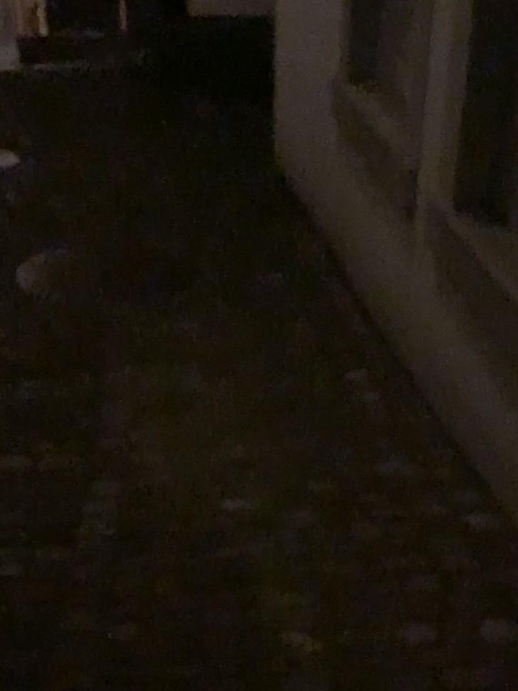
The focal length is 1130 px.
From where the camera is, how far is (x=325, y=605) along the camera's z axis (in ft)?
7.53

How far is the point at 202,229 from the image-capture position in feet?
16.4

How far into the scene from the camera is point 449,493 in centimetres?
274

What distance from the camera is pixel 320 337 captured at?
3.75 m

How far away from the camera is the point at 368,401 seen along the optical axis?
10.7ft

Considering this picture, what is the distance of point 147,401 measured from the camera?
3.27 m

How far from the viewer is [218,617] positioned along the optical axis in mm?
2265

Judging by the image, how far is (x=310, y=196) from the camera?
486 cm

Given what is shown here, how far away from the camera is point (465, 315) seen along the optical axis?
114 inches
